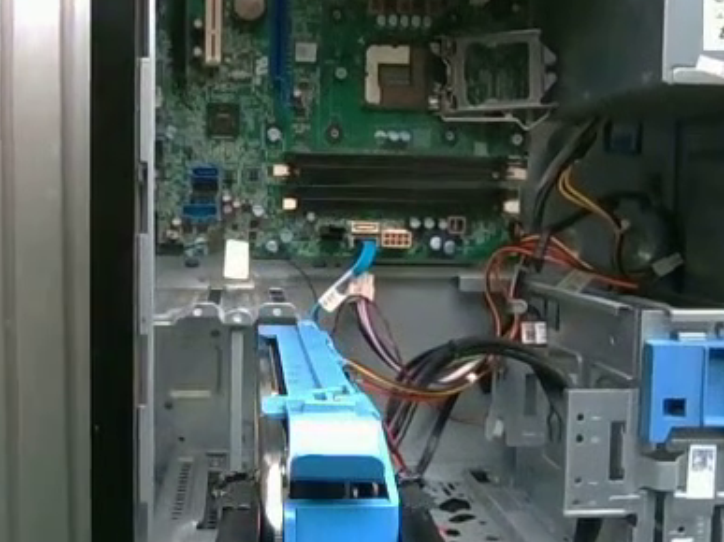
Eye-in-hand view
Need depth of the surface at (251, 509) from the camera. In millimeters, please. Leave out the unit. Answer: 143
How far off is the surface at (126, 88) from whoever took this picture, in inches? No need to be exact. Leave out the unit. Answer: 12
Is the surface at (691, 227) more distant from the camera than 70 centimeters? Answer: no
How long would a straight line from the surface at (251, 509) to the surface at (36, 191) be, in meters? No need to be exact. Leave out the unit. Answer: 0.38
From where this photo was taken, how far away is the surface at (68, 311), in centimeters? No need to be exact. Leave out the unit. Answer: 47
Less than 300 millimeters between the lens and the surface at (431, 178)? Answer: no
